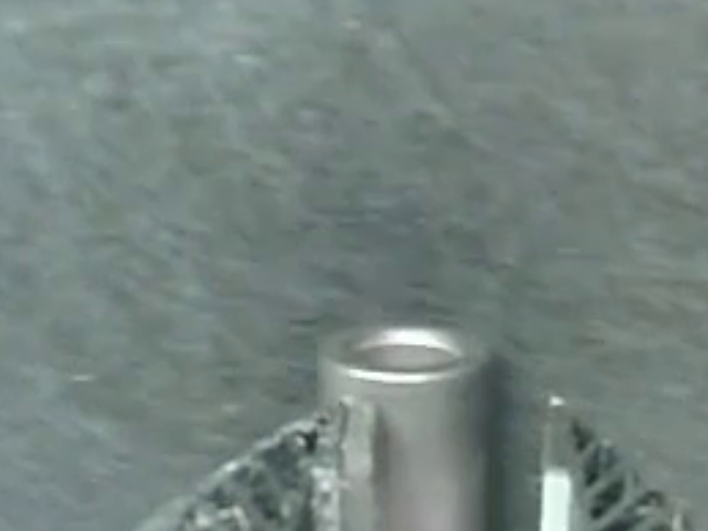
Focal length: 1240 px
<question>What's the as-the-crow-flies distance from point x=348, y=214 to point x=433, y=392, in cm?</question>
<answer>I get 3.7 cm.</answer>
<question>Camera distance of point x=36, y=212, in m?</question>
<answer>I'd estimate 0.172 m.</answer>
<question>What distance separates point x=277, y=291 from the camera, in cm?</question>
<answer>It's 16.5 cm away.</answer>
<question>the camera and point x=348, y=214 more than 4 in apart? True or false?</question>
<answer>True</answer>
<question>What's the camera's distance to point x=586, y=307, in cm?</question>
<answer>Somewhere near 14.9 cm.</answer>
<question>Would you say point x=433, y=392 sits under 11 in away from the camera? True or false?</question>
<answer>True</answer>
